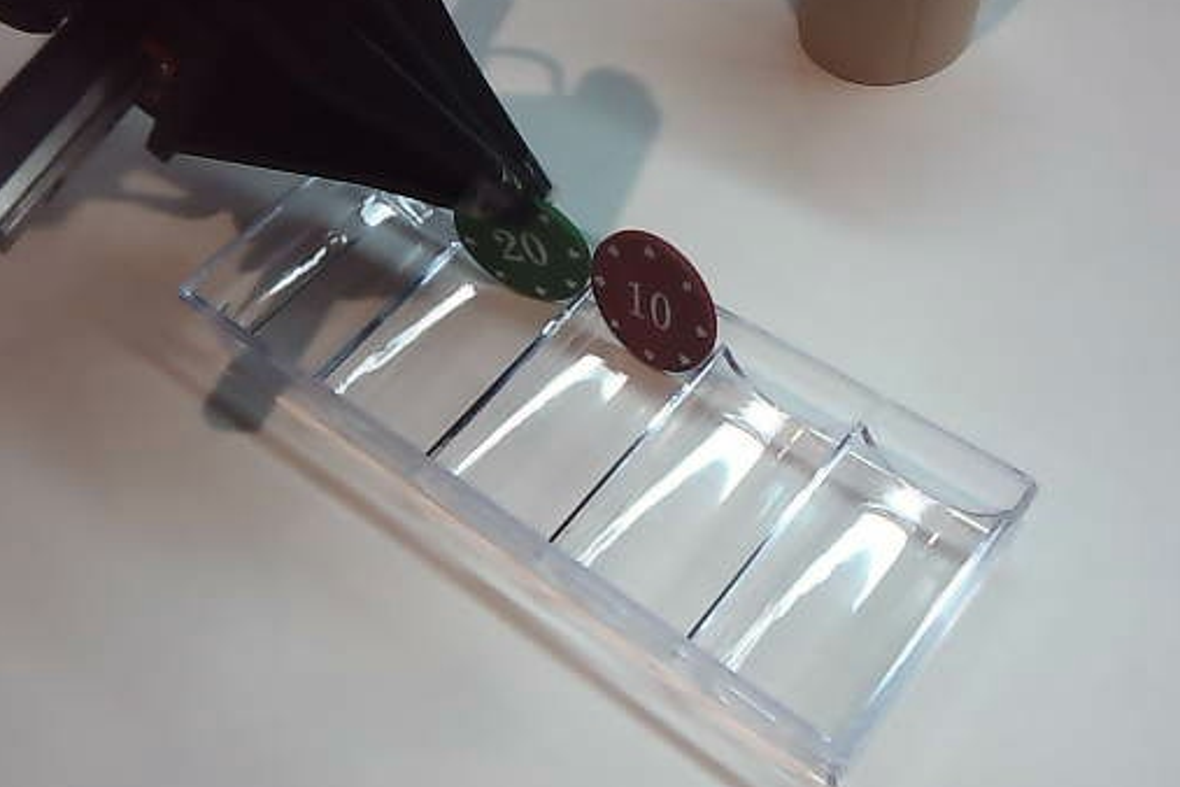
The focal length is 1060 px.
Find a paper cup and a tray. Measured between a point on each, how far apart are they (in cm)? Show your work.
Paper cup: pixel (892, 8), depth: about 28.9 cm
Tray: pixel (906, 625), depth: about 23.8 cm
Difference across the image: about 16.2 cm
Depth difference = 28.9 - 23.8 = 5.1 cm
Distance = sqrt(difference across the image^2 + depth difference^2) = sqrt(16.2^2 + 5.1^2) = 17.0 cm
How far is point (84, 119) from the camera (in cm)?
20.6
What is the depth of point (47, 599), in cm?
26.7
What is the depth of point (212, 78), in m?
0.23
